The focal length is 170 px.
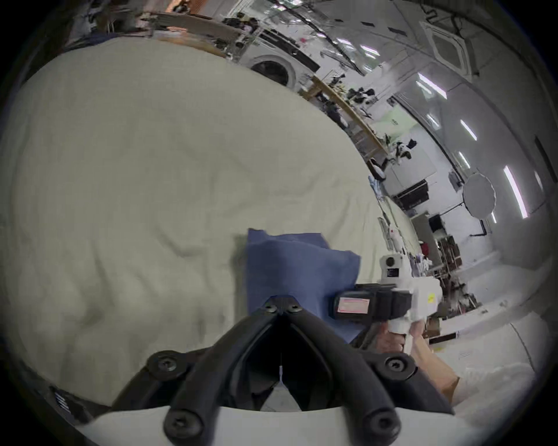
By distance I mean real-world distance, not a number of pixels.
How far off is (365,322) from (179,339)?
0.200 metres

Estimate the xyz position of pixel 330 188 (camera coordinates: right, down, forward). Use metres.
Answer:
(0.133, -0.092, 0.412)

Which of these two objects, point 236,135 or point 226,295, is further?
point 236,135

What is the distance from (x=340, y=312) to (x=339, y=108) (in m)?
4.703

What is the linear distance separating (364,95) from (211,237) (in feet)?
15.489

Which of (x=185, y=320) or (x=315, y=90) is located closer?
(x=185, y=320)

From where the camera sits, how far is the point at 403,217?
2.003 metres

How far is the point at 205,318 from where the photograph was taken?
0.131 metres

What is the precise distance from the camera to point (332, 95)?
3.903 feet

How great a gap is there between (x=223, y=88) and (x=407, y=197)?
6916 mm

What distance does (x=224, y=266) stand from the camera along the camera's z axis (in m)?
0.167

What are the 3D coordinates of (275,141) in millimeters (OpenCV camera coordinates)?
(-9, -188, 348)

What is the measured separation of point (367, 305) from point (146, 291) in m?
0.232

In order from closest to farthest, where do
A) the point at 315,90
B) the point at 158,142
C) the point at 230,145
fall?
1. the point at 158,142
2. the point at 230,145
3. the point at 315,90

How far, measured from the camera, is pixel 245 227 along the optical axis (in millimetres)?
204

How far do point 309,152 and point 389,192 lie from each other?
4929 millimetres

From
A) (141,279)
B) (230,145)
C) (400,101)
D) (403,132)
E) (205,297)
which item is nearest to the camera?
(141,279)

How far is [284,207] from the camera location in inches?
10.43

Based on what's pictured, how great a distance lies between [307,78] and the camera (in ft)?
3.353

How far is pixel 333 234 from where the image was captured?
32.3 cm

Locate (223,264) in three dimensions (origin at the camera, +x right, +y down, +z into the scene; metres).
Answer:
(-0.060, 0.044, 0.167)

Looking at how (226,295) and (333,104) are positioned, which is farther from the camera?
(333,104)

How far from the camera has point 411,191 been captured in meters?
4.670
